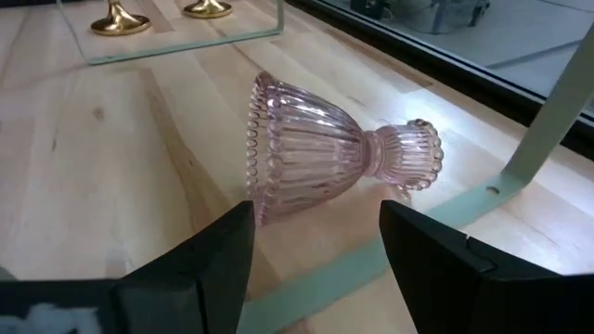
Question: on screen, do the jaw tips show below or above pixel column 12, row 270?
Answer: Above.

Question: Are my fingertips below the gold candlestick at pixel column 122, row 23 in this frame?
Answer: Yes.

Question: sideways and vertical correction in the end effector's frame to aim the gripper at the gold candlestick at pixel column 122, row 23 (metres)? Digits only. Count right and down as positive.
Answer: [-0.22, -0.09]

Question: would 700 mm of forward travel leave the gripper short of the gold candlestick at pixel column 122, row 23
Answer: No.

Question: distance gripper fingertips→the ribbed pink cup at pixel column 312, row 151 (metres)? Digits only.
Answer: 0.03

